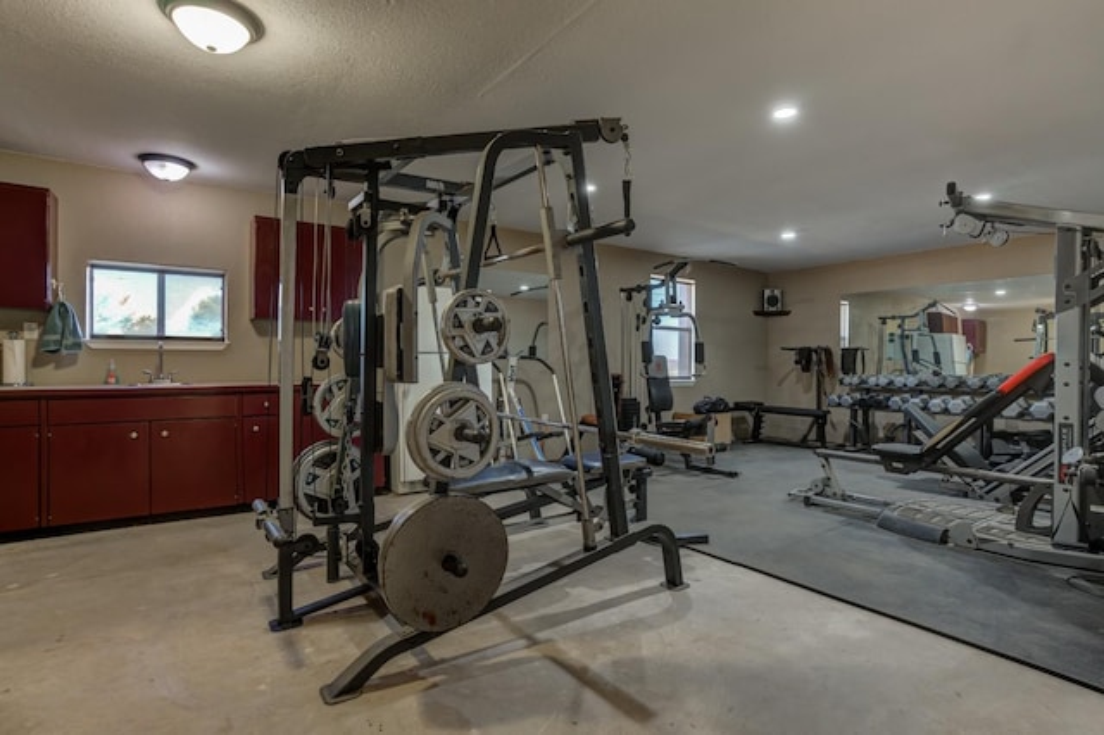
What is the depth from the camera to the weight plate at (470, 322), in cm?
226.6
